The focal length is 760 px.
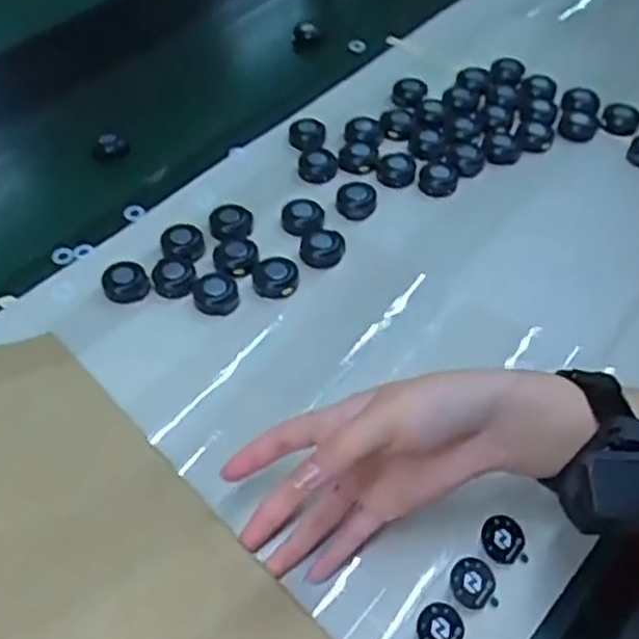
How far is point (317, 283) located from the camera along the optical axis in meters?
0.51

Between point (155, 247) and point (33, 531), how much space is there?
228mm

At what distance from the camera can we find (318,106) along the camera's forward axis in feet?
2.01

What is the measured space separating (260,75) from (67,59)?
550mm

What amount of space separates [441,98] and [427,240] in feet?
0.51

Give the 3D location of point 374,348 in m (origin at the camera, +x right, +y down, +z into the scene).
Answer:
(0.035, 0.018, 0.481)

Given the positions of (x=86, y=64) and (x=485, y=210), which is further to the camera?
(x=86, y=64)

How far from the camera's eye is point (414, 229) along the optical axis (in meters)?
0.55

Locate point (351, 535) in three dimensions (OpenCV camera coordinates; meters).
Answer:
(0.016, 0.109, 0.380)

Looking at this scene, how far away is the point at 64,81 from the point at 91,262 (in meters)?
0.91

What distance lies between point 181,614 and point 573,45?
0.63m

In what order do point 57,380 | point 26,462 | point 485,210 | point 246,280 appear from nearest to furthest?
point 26,462, point 57,380, point 246,280, point 485,210

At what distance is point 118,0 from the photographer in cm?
116.5

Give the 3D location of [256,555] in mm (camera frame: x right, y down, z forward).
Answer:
(-33, 122, 389)

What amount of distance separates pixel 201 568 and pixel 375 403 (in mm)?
122

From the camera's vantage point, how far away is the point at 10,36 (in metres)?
1.20

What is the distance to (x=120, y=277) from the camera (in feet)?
1.66

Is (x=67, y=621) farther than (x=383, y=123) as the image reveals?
No

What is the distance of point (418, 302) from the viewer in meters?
0.50

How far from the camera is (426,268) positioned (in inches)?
20.67

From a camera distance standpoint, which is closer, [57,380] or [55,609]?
[55,609]

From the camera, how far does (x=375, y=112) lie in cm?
61.8

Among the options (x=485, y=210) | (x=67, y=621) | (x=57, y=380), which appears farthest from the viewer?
(x=485, y=210)
